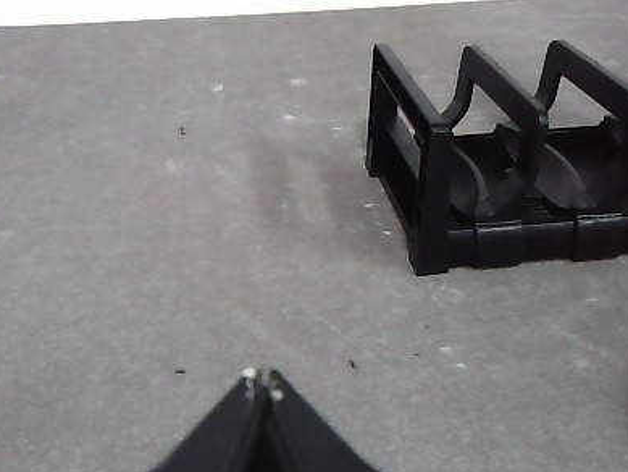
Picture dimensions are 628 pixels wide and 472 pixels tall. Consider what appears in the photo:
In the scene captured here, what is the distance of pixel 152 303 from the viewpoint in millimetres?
344

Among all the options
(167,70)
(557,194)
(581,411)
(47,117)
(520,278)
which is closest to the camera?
(581,411)

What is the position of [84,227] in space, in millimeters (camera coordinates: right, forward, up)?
(-127, 399, 5)

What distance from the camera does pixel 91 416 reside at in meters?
0.283

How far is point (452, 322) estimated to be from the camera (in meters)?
0.336

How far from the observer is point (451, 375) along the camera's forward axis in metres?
0.307

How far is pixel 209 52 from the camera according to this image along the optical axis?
0.646 m

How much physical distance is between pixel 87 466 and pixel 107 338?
71mm

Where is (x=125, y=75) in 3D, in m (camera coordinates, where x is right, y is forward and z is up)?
(-0.156, 0.598, 0.133)

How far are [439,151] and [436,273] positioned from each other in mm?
67

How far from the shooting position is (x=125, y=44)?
66.4 cm

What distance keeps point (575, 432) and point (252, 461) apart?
21.0cm

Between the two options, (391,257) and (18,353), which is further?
(391,257)

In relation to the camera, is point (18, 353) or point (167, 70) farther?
point (167, 70)

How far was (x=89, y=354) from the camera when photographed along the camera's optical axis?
31.2cm

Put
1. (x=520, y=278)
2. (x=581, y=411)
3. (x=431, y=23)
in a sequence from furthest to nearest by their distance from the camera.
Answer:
1. (x=431, y=23)
2. (x=520, y=278)
3. (x=581, y=411)

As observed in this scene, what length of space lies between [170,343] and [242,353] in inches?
1.30

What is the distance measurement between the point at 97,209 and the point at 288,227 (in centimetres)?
11.2

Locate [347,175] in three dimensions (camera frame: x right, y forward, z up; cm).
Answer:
(2.1, 45.5, 3.7)

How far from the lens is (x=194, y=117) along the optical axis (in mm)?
528

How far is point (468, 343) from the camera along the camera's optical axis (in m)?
0.324

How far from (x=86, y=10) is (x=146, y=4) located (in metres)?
0.060

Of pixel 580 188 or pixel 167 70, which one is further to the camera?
pixel 167 70
